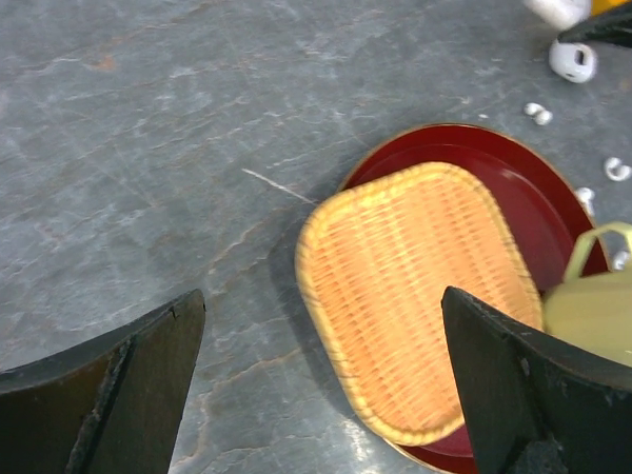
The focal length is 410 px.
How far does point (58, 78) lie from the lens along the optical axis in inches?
12.35

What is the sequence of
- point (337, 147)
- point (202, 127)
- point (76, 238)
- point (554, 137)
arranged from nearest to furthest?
1. point (76, 238)
2. point (202, 127)
3. point (337, 147)
4. point (554, 137)

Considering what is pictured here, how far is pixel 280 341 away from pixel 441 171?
0.197 m

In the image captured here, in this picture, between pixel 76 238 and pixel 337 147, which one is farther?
pixel 337 147

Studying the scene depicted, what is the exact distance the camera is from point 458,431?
33.1 cm

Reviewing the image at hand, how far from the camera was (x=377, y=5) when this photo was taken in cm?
41.4

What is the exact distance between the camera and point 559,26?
36.7 centimetres

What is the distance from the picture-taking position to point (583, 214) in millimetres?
399

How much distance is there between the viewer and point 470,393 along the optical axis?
118 mm

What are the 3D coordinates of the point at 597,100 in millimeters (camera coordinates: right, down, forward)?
(335, -162, 479)

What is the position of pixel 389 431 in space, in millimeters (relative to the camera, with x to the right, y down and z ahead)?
(51, 137, 286)

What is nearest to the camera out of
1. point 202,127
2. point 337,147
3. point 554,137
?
point 202,127

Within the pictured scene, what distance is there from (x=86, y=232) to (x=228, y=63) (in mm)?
179

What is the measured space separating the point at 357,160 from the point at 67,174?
228mm

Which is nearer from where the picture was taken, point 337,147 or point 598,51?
point 337,147

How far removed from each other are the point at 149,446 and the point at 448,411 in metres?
0.263

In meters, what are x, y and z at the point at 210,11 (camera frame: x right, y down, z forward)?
(-0.092, -0.196, 0.361)

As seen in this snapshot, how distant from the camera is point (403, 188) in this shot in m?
0.342

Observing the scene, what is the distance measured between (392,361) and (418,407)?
38mm

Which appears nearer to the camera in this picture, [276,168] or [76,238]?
[76,238]

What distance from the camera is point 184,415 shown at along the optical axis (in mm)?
287

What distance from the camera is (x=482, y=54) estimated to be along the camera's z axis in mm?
441

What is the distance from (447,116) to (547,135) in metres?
0.127
